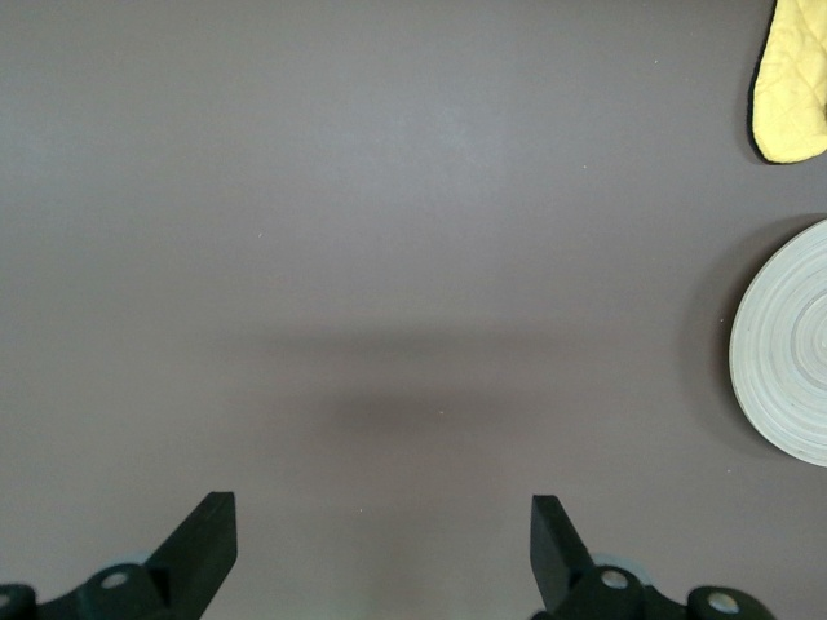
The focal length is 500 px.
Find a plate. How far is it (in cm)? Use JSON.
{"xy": [779, 330], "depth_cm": 56.5}
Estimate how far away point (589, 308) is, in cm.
57.5
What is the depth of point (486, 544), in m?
0.63
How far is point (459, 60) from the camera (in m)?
0.53
